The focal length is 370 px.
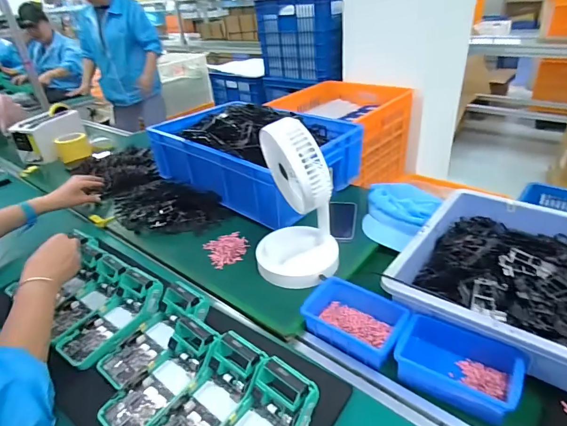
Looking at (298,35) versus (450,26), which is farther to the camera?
(450,26)

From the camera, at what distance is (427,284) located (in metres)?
0.622

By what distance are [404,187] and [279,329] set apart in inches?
18.85

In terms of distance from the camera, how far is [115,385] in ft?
1.695

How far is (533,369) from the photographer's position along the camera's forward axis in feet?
1.600

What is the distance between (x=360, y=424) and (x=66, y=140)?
1.210 metres

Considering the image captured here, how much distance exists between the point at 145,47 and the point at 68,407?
6.541ft

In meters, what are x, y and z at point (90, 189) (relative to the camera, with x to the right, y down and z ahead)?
(-0.535, -0.064, 1.021)

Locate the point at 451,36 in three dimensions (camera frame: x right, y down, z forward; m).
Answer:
(0.900, -0.947, 1.978)

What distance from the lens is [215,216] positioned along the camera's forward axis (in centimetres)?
87.0

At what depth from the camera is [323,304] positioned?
0.609 metres

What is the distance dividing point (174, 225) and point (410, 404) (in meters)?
0.597

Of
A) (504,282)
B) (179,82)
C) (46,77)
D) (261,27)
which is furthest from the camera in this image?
(179,82)

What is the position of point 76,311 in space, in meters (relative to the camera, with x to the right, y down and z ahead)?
(-0.361, 0.172, 0.644)

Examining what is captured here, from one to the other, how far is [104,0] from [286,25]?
3.065 ft

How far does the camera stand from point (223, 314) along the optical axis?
619 millimetres

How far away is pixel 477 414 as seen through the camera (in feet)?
1.532

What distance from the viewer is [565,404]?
0.461 metres

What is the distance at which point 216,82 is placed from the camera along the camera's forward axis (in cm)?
213.1

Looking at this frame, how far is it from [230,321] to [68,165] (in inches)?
36.57

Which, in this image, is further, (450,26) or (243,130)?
(450,26)

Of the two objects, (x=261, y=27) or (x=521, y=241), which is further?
(x=261, y=27)

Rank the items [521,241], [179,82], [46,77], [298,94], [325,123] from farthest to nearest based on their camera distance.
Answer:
[179,82] > [46,77] > [298,94] > [325,123] > [521,241]
